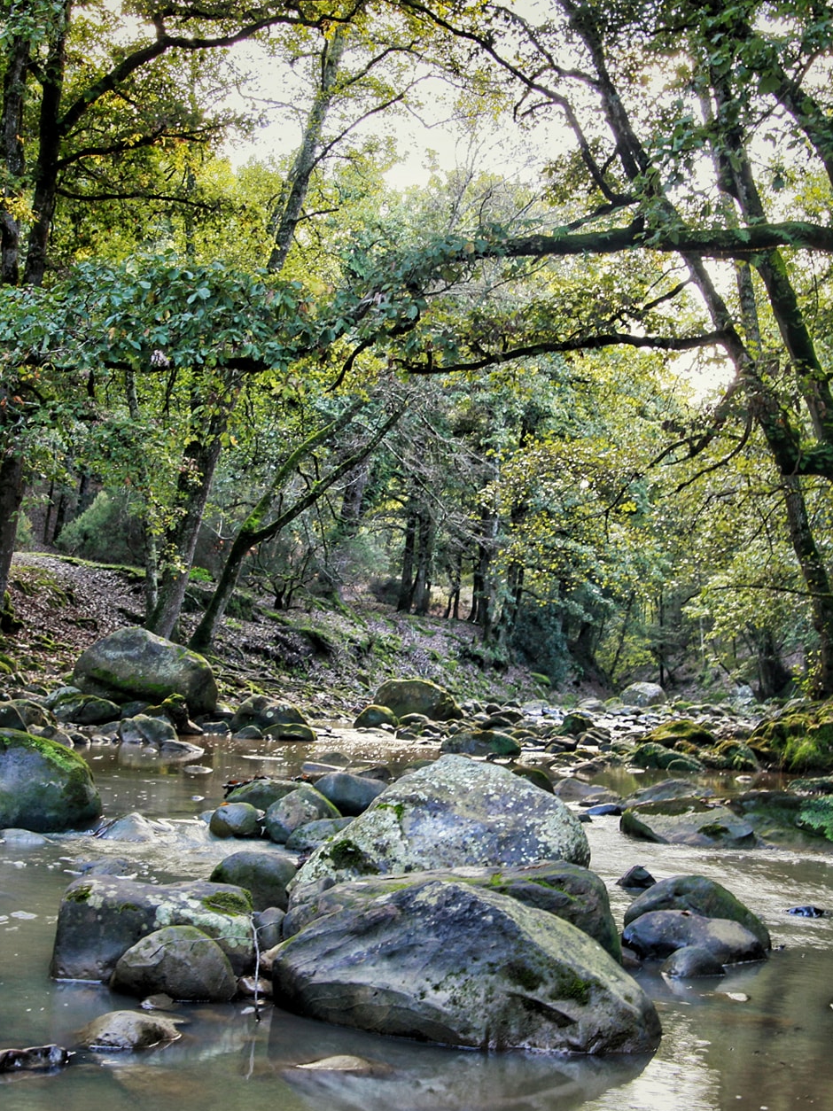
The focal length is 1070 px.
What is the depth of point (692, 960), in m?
4.684
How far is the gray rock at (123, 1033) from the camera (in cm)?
338.9
